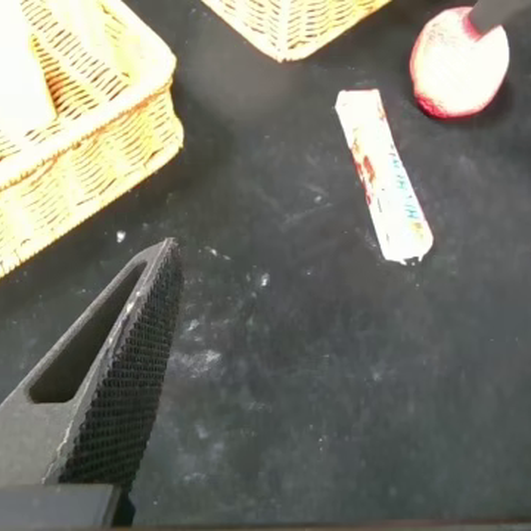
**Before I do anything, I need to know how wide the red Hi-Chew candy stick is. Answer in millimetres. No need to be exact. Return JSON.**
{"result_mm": 29}

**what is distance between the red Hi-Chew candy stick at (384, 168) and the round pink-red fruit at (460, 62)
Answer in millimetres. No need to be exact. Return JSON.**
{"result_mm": 89}

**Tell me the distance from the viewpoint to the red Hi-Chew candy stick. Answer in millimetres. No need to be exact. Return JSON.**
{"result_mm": 311}

